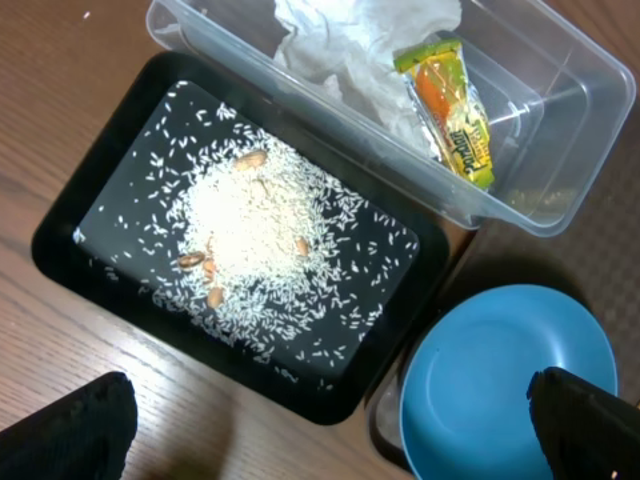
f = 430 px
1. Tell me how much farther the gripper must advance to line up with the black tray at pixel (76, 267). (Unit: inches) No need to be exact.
9 inches.
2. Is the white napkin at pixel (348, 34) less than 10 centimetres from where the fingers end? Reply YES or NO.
NO.
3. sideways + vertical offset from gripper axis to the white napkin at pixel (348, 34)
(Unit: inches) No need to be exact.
1 inch to the right / 3 inches up.
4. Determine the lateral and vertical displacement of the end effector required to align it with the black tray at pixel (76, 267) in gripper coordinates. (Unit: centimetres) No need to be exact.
It's 20 centimetres to the left and 9 centimetres down.
